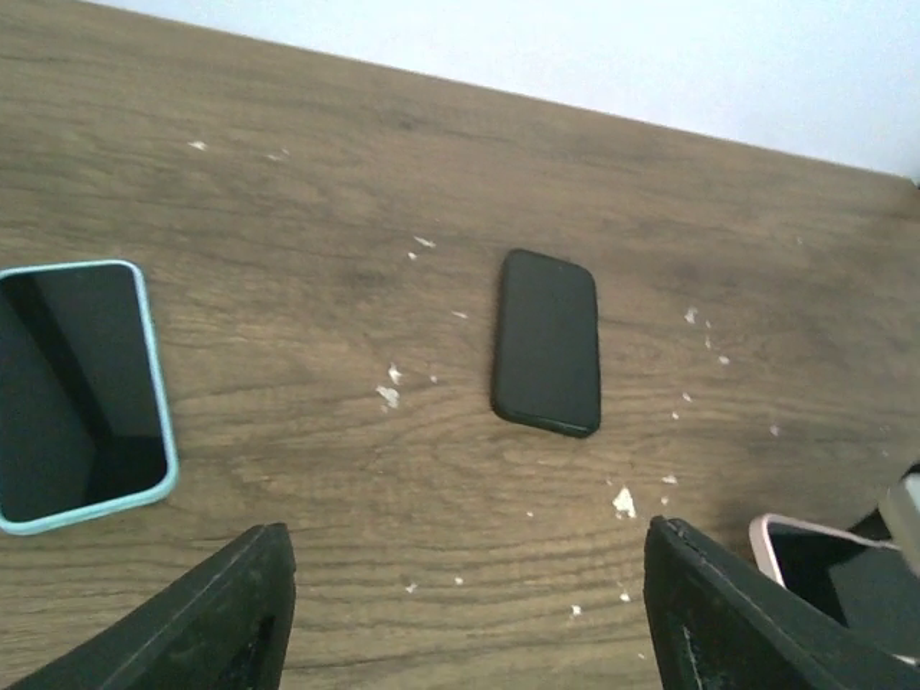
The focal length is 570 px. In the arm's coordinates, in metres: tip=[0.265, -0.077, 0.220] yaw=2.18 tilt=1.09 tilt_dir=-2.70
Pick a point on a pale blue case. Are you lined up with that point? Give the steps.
Pale blue case: at (65, 518)
Going straight down, the gripper lands at: (329, 679)
Error right in the image ~ -0.128 m
Error up in the image ~ 0.059 m
Image right, in the arm's axes = (cos(yaw), sin(yaw)) = (cos(2.18), sin(2.18)) = (-0.572, 0.820)
Image up, in the arm's axes = (-sin(yaw), cos(yaw)) = (-0.820, -0.572)
Move = error right * image right + error up * image up = -0.128 * (-0.572, 0.820) + 0.059 * (-0.820, -0.572) = (0.025, -0.139) m
Goal = tip + move = (0.265, -0.077) + (0.025, -0.139) = (0.290, -0.216) m
Distance to move = sqrt(0.025**2 + (-0.139)**2) = 0.141 m
Lined up (within 0.02 m)? 0.141 >= 0.02, so no
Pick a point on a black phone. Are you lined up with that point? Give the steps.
Black phone: at (548, 352)
Going straight down, the gripper lands at: (329, 679)
Error right in the image ~ 0.123 m
Error up in the image ~ 0.201 m
Image right, in the arm's axes = (cos(yaw), sin(yaw)) = (cos(2.18), sin(2.18)) = (-0.572, 0.820)
Image up, in the arm's axes = (-sin(yaw), cos(yaw)) = (-0.820, -0.572)
Move = error right * image right + error up * image up = 0.123 * (-0.572, 0.820) + 0.201 * (-0.820, -0.572) = (-0.235, -0.014) m
Goal = tip + move = (0.265, -0.077) + (-0.235, -0.014) = (0.030, -0.091) m
Distance to move = sqrt((-0.235)**2 + (-0.014)**2) = 0.235 m
Lined up (within 0.02 m)? 0.235 >= 0.02, so no
